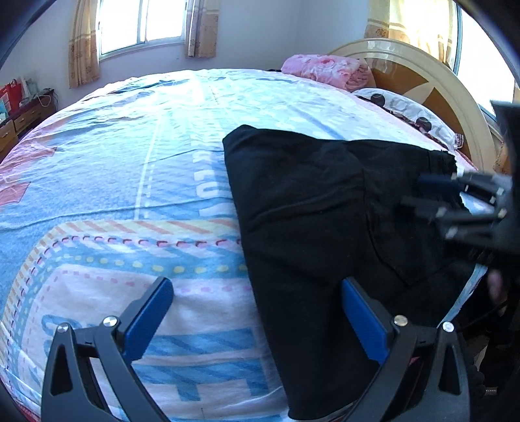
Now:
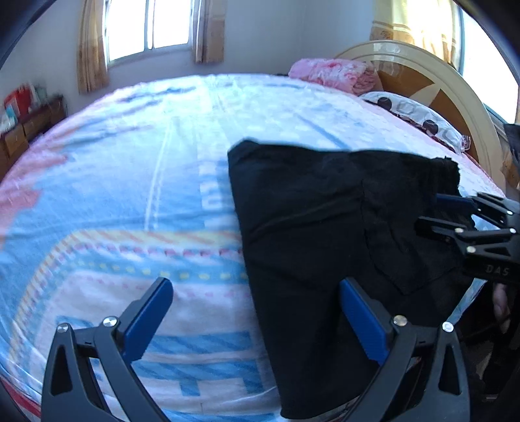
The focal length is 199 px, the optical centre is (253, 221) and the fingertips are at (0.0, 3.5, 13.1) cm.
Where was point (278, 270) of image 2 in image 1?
[281, 261]
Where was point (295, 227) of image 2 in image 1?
[297, 215]
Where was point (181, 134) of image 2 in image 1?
[173, 125]
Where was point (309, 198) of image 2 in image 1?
[310, 186]
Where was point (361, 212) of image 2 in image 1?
[363, 201]
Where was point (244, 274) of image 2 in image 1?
[244, 265]
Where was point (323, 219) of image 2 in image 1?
[325, 208]
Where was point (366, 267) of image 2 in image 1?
[369, 259]
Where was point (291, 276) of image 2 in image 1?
[295, 268]
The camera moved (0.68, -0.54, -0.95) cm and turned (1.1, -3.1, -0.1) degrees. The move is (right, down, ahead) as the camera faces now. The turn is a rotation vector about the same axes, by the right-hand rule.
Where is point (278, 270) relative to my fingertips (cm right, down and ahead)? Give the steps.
In image 1: (281, 261)
Lens distortion: small
Corrected for the turn = (281, 261) rotated by (-1.1, 3.1, 0.1) degrees = (292, 265)
Parallax in x = 292 - 278 = 14 px
Pixels from centre = 292 - 253 = 39 px
Depth = (focal length · move right - pixels from centre · move ahead) / parallax = (199 · 0.68 - 39 · (-0.95)) / 14 = (135.32 - (-37.05)) / 14 = 172.37 / 14 = 12.3 cm
Right of the camera = (x - centre x) · depth / focal length = (278 - 253) · 12.3 / 199 = 1.5 cm
Down from the camera = (y - centre y) · depth / focal length = (270 - 221) · 12.3 / 199 = 3.0 cm
Offset = (right, down, depth) - fingertips = (1.5, 3.0, 12.3) - (0.0, 3.5, 13.1) = (1.5, -0.5, -0.8) cm
Between the fingers? yes
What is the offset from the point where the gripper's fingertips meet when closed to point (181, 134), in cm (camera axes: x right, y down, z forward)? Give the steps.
In image 1: (173, 125)
Lens distortion: too large to triangulate
Depth by eye ≈ 27.8 cm
Right of the camera ≈ -11.4 cm
Down from the camera ≈ -13.7 cm
Offset = (right, down, depth) - fingertips = (-11.4, -13.7, 27.8) - (0.0, 3.5, 13.1) = (-11.4, -17.2, 14.7) cm
Between the fingers? no
